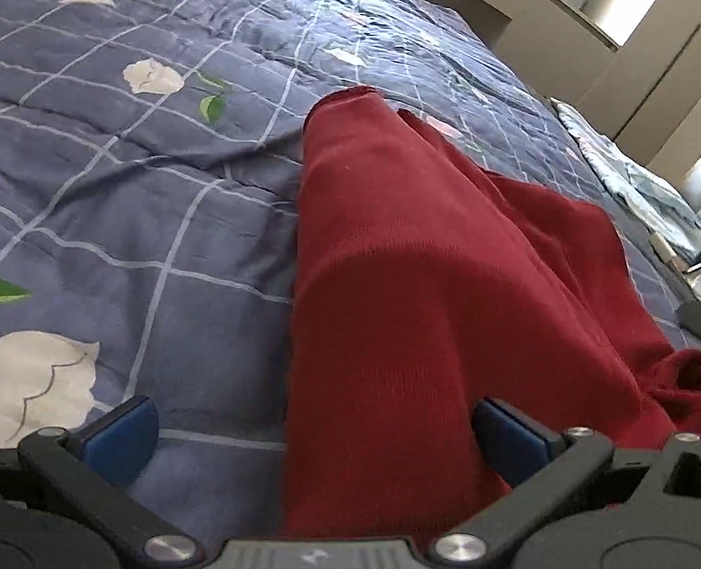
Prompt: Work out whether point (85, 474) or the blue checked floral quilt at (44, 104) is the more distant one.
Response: The blue checked floral quilt at (44, 104).

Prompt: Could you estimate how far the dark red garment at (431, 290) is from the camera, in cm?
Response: 15.5 cm.

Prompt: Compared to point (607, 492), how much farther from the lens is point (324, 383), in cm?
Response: 5.6 cm.

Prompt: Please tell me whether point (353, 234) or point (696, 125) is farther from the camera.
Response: Point (696, 125).

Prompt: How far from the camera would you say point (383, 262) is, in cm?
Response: 15.7 cm.

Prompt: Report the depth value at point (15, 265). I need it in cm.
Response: 15.4 cm.

